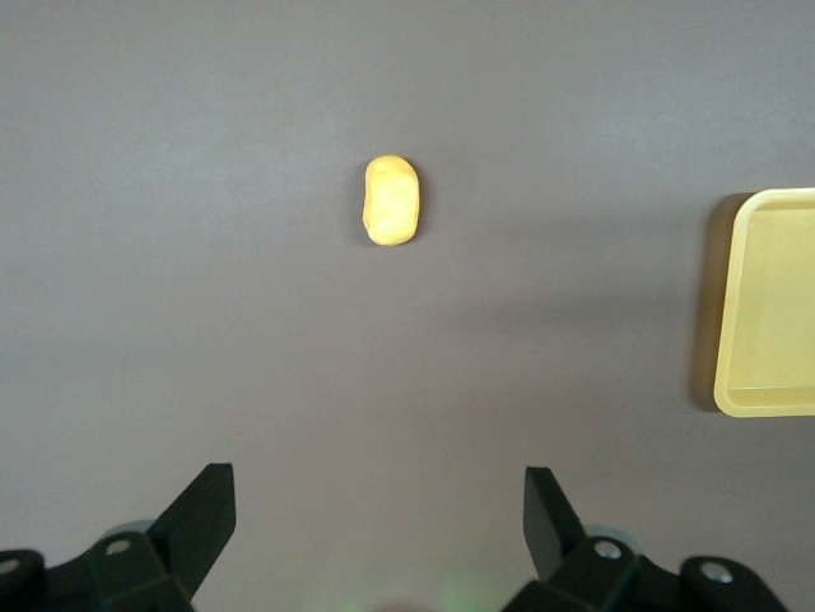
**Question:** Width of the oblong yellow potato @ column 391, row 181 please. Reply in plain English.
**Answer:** The width across the oblong yellow potato @ column 391, row 181 works out to 0.056 m.

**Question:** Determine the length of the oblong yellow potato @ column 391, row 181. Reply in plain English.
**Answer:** In real life, the oblong yellow potato @ column 391, row 181 is about 0.089 m long.

